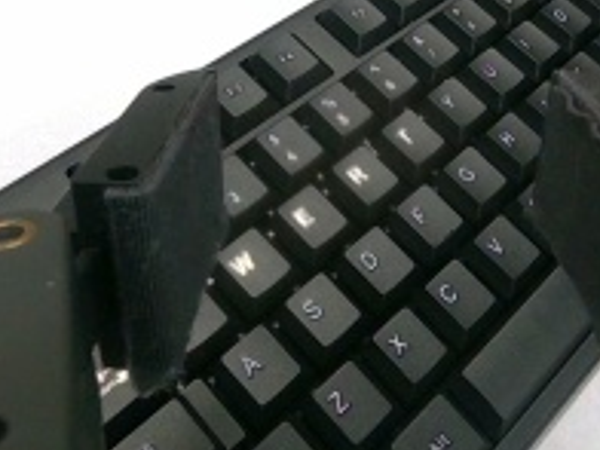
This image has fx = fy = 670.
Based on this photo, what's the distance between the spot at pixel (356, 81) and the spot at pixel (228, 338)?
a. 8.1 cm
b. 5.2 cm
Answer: a
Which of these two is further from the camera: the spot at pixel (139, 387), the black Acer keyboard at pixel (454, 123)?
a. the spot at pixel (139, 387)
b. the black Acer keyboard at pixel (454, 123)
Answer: b
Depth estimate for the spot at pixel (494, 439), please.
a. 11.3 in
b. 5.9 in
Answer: b
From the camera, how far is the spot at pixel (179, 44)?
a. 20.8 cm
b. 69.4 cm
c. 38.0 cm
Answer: a
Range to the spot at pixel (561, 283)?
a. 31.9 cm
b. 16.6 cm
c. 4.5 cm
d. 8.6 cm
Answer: b
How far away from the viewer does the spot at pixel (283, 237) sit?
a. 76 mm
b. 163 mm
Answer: b
